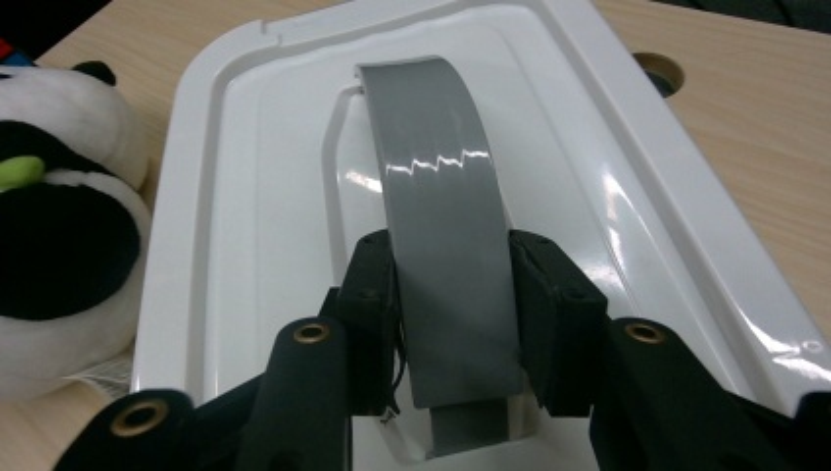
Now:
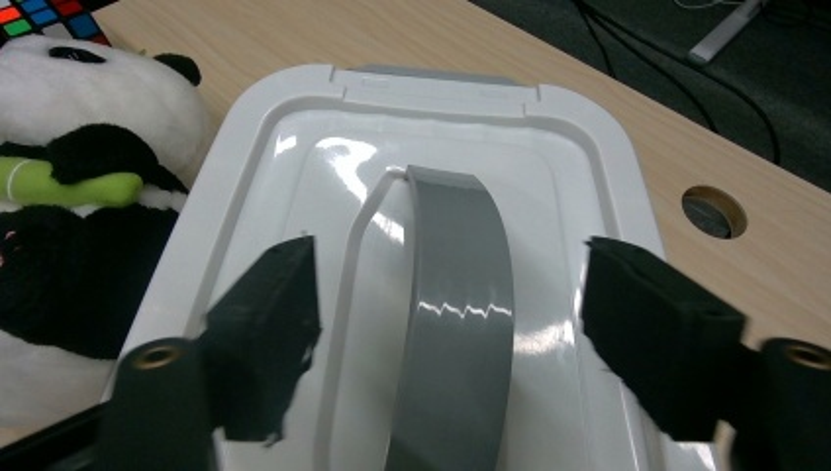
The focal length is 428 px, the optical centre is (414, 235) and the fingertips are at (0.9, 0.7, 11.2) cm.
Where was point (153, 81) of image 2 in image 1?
[60, 84]
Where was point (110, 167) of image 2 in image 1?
[7, 155]
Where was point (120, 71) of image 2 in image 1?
[25, 81]
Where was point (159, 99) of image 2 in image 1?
[67, 97]
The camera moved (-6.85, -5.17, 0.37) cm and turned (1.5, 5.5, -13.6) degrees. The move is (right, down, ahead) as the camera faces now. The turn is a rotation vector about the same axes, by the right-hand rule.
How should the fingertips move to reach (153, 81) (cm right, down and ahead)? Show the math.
In image 1: (60, 84)
Lens distortion: small
Without the rotation = (60, 84) rotated by (-1.5, -5.5, 13.6) degrees = (39, -5)
Shift in x = 39 - 153 = -114 px
Pixels from centre = 39 - 414 = -375 px
Depth = (focal length * move right - pixels from centre * move ahead) / shift = (428 * (-6.85) - (-375) * 0.37) / (-114) = (-2931.8 - (-138.75)) / (-114) = -2793.05 / (-114) = 24.5 cm
Right of the camera ~ -15.1 cm
Down from the camera ~ -8.9 cm
From the fingertips = (right, down, depth) - fingertips = (-15.1, -8.9, 24.5) - (0.9, 0.7, 11.2) = (-16.0, -9.6, 13.3) cm
Would the fingertips close on that exact spot? no
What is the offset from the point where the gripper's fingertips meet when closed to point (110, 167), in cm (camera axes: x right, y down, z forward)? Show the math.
In image 1: (7, 155)
Lens distortion: small
Without the rotation = (7, 155) rotated by (-1.5, -5.5, 13.6) degrees = (-42, 52)
Shift in x = -42 - 110 = -152 px
Pixels from centre = -42 - 414 = -456 px
Depth = (focal length * move right - pixels from centre * move ahead) / shift = (428 * (-6.85) - (-456) * 0.37) / (-152) = (-2931.8 - (-168.72)) / (-152) = -2763.08 / (-152) = 18.2 cm
Right of the camera ~ -13.1 cm
Down from the camera ~ -2.9 cm
From the fingertips = (right, down, depth) - fingertips = (-13.1, -2.9, 18.2) - (0.9, 0.7, 11.2) = (-14.0, -3.6, 7.0) cm
Would the fingertips close on that exact spot? no
